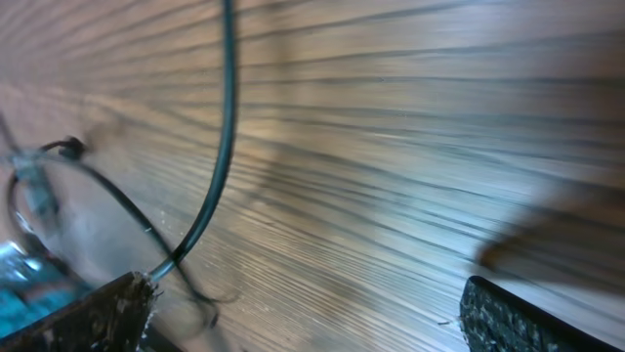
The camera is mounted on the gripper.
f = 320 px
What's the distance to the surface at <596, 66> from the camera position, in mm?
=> Maybe 61 mm.
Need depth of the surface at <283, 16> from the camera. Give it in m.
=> 0.094 m, roughly.
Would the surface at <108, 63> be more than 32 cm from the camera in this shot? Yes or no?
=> No.
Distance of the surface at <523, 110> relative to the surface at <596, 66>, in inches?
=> 0.5 in
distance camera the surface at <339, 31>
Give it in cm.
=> I'd say 8.6 cm.
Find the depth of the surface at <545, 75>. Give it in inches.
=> I'd estimate 2.6 in.
